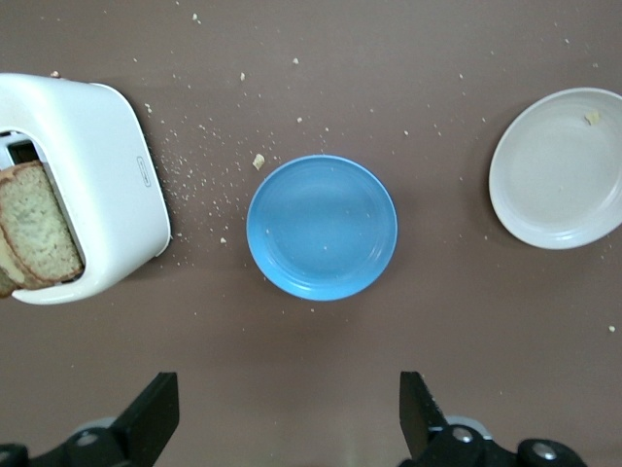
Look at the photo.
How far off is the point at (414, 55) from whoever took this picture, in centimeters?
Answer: approx. 45.5 cm
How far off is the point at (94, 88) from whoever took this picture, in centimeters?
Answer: approx. 42.2 cm
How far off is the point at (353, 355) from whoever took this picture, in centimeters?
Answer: approx. 57.6 cm
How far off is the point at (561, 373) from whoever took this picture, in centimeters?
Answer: approx. 57.2 cm
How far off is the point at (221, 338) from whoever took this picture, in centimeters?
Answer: approx. 57.5 cm
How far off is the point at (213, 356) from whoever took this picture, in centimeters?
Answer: approx. 58.5 cm
